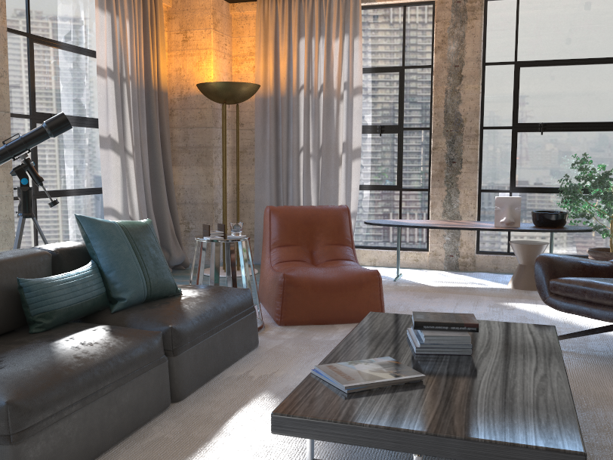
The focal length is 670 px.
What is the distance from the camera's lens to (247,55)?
732 centimetres

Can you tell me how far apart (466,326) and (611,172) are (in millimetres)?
3705

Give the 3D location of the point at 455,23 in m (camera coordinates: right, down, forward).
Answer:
(1.46, -2.02, 6.63)

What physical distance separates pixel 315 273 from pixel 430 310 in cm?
101

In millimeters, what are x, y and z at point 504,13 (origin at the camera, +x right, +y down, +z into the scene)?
(1926, -2108, 6579)

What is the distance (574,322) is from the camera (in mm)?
4623

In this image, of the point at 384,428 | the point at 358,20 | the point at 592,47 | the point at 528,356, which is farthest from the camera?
the point at 358,20

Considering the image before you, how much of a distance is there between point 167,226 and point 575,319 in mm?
3723

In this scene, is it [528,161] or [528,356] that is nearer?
[528,356]

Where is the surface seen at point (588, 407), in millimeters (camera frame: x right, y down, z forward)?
(1257, 792, 3024)

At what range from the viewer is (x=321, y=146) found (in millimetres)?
6898

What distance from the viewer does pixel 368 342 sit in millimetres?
2891

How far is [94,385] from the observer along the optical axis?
2406mm

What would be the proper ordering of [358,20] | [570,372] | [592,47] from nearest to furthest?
1. [570,372]
2. [592,47]
3. [358,20]

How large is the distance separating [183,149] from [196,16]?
1.38 metres

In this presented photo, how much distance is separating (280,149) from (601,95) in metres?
3.19

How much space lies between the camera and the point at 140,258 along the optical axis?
3.30 metres

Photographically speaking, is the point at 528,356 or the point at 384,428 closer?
the point at 384,428

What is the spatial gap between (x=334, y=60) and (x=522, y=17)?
1.85m

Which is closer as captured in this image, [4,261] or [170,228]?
[4,261]

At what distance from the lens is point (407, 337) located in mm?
2985

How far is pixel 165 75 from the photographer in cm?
668

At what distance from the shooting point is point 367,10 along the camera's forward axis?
22.8 feet
